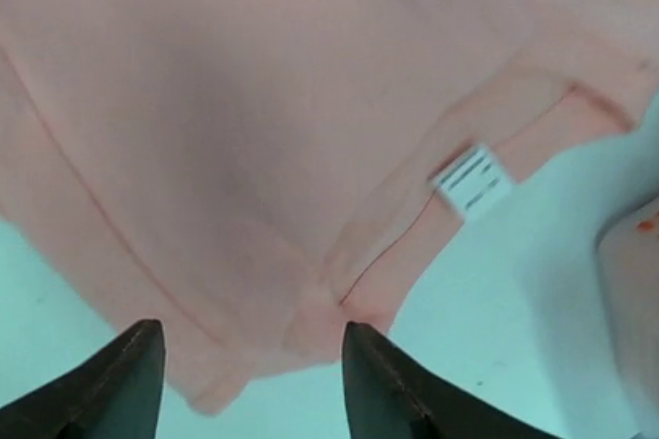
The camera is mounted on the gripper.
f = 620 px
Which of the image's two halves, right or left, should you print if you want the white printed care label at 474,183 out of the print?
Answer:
left
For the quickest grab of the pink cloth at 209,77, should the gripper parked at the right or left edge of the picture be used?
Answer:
left
